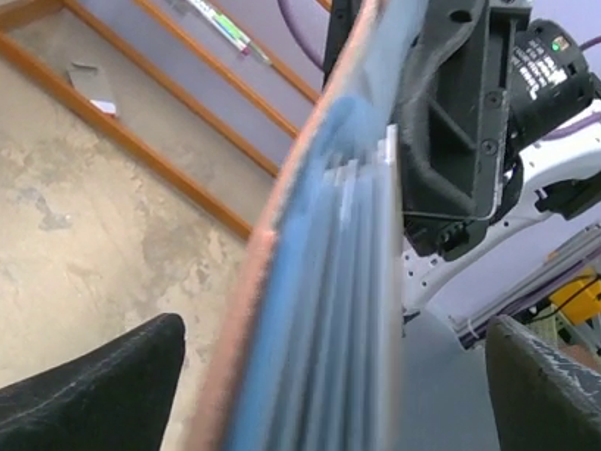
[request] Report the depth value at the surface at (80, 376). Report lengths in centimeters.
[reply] 11.0 cm
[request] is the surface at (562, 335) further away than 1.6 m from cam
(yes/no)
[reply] No
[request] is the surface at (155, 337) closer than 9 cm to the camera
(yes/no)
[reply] No
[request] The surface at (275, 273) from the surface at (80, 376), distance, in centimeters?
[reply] 5.0 cm
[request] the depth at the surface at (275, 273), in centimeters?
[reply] 8.3 cm
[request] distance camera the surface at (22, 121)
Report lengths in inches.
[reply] 26.2 in
